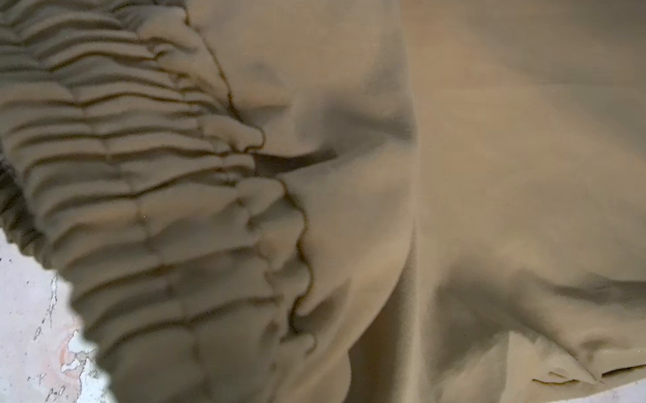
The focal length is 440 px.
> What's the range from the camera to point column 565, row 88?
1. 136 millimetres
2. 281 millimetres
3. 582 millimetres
2
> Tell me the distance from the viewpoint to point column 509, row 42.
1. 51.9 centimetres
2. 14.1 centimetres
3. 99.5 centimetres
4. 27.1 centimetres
4
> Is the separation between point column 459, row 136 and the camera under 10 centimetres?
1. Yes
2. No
2
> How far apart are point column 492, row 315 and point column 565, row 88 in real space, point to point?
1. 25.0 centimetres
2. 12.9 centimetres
2
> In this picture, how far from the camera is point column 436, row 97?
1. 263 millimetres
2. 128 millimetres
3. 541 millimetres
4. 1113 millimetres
1
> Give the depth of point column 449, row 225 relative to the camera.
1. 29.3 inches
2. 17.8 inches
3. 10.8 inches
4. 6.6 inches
3
